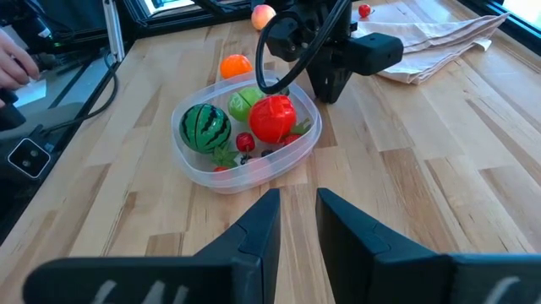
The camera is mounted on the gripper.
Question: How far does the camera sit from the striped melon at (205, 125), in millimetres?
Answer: 303 millimetres or so.

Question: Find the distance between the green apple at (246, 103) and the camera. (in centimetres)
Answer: The green apple at (246, 103) sits about 33.8 centimetres away.

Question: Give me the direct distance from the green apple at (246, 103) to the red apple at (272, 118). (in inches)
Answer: I'd say 2.1 inches.

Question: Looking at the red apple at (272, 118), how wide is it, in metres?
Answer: About 0.058 metres across.

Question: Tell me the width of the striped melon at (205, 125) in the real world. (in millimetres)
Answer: That'd be about 57 millimetres.

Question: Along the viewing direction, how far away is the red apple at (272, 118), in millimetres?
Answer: Depth: 304 millimetres.

